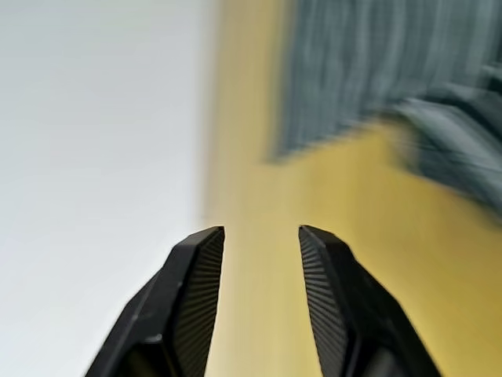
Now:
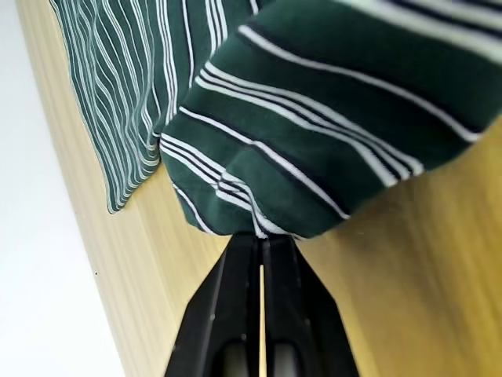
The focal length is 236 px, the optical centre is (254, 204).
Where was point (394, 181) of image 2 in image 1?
out of view
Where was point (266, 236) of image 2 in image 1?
moved
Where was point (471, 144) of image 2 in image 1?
out of view
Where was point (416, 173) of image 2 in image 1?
out of view
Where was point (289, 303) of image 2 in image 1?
on the gripper
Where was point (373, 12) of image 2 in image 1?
out of view
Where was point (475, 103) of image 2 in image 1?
out of view
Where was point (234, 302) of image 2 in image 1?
on the gripper
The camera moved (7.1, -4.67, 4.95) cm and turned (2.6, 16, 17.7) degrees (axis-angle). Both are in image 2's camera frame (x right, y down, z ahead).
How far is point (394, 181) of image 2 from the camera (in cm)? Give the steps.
In image 1: out of view, so can't triangulate
Estimated depth ~ 8.1 cm
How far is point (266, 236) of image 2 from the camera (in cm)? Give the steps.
In image 1: it moved, so can't triangulate
Estimated depth ~ 8.0 cm
